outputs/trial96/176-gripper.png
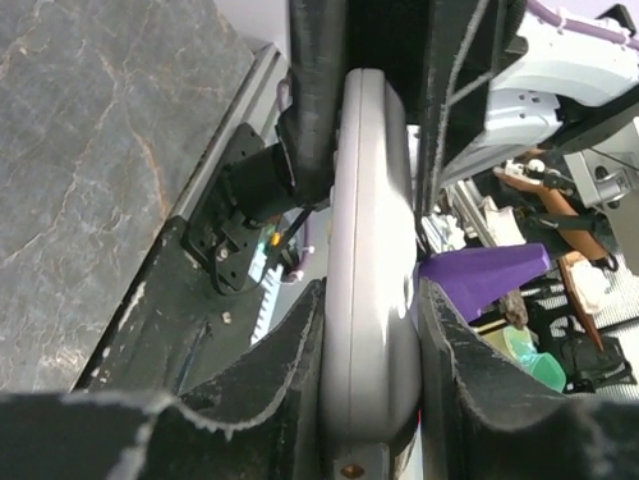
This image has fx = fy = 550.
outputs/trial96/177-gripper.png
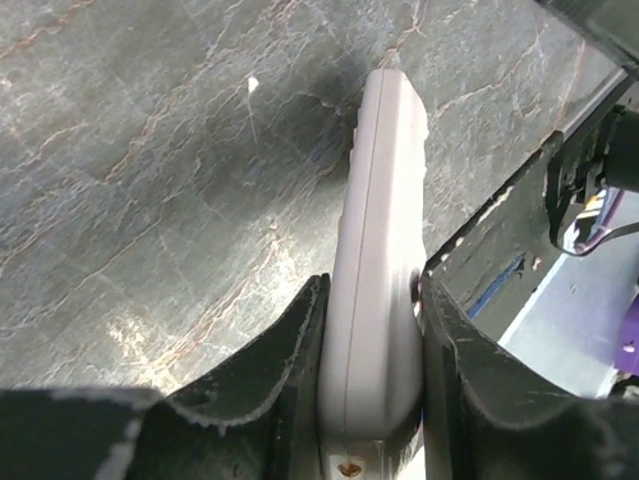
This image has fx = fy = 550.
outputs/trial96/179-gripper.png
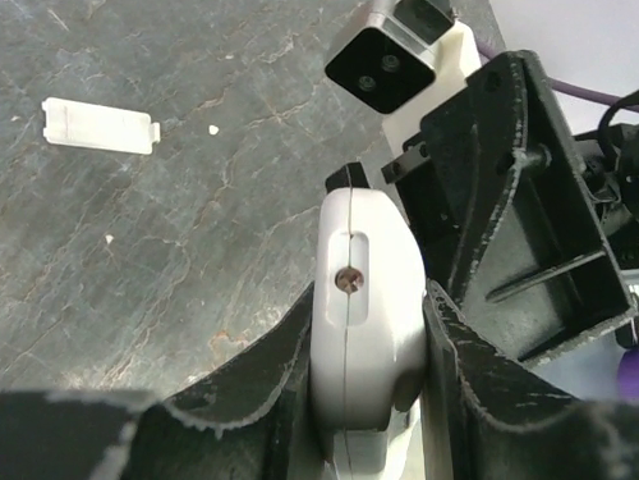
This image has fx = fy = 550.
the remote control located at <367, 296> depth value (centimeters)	9.8
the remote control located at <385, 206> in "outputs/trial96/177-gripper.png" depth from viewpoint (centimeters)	13.3
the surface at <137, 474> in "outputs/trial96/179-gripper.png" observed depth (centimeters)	3.8
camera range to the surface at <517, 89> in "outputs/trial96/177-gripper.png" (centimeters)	29.5
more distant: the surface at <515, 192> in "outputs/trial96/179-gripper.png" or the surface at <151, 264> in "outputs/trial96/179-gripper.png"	surface at <151, 264> in "outputs/trial96/179-gripper.png"
